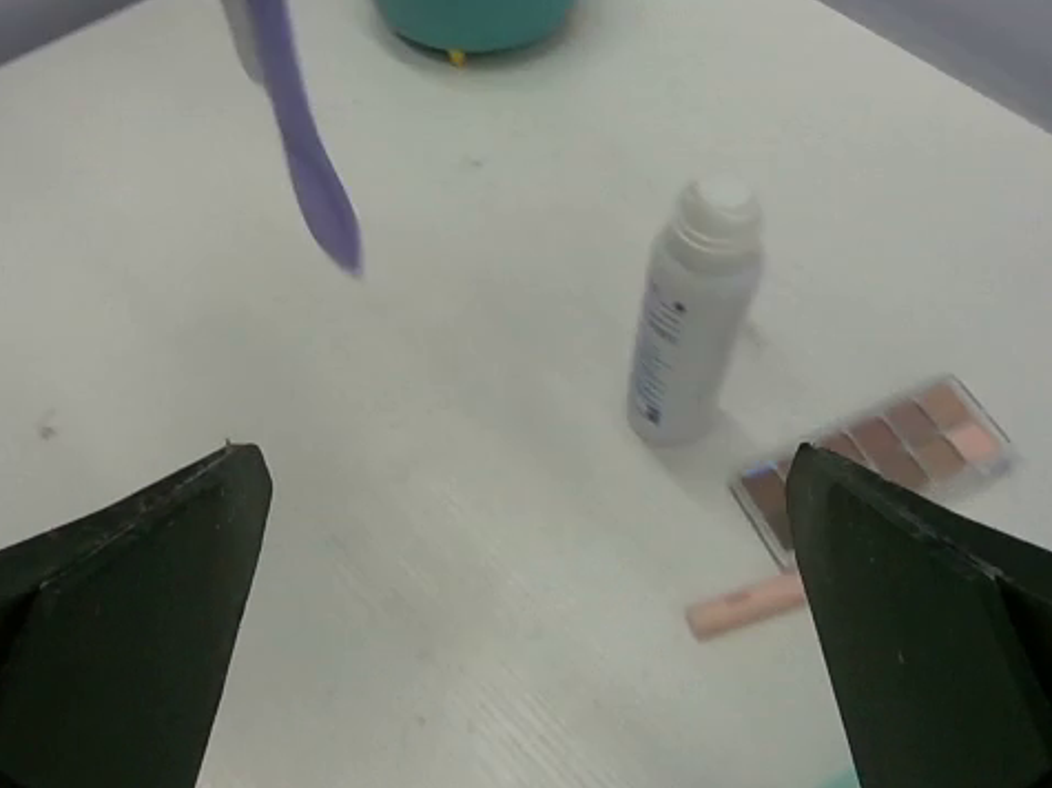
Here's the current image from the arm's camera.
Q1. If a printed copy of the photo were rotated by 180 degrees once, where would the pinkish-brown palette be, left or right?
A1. left

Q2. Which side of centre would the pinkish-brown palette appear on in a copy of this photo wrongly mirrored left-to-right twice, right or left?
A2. right

